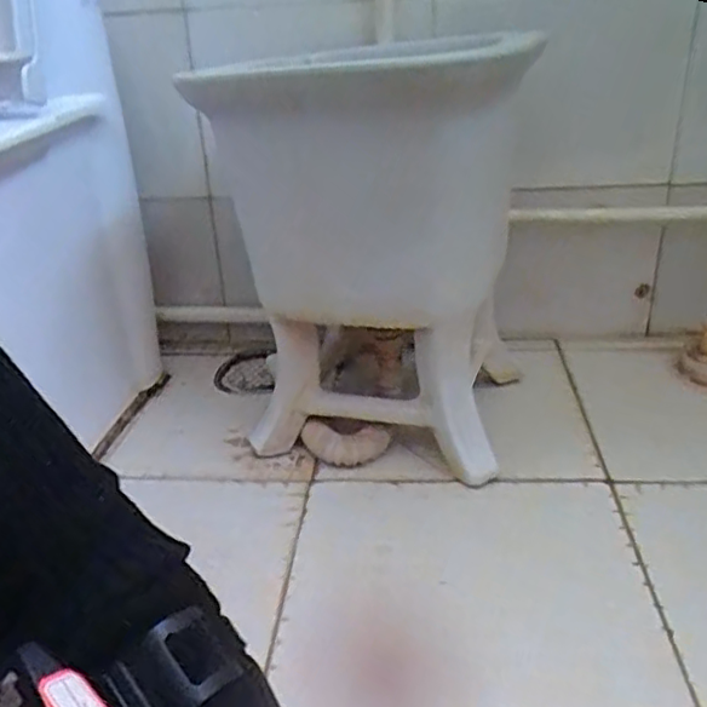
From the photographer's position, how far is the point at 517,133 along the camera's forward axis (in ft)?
2.615

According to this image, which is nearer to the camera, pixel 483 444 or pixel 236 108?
pixel 236 108

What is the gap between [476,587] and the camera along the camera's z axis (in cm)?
63.3

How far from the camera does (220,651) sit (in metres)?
0.288

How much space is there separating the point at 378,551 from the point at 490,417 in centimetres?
25.5

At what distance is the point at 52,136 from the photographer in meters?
0.743

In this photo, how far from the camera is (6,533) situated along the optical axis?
0.878 ft

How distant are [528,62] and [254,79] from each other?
25.3 cm

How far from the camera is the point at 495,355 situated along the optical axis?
3.132 ft

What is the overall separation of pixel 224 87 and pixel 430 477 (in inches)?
17.83

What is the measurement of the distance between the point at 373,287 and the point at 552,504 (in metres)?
0.294

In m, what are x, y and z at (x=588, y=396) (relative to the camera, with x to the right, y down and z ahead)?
(0.327, 0.060, 0.973)

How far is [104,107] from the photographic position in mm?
820

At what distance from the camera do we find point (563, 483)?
74.9cm

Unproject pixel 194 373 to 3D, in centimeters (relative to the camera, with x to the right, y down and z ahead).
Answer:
(-23.7, 3.0, 104.1)

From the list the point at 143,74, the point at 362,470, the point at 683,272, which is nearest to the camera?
the point at 362,470

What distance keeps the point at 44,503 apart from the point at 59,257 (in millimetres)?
647

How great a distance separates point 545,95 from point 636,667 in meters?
0.494

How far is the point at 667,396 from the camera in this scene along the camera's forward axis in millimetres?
928

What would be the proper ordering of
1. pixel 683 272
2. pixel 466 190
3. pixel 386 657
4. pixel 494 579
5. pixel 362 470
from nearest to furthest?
pixel 386 657 < pixel 494 579 < pixel 362 470 < pixel 466 190 < pixel 683 272

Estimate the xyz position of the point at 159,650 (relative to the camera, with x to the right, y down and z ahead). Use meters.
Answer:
(-0.075, 0.115, 0.272)

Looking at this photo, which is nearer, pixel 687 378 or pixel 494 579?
pixel 494 579

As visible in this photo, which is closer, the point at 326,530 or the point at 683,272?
the point at 326,530
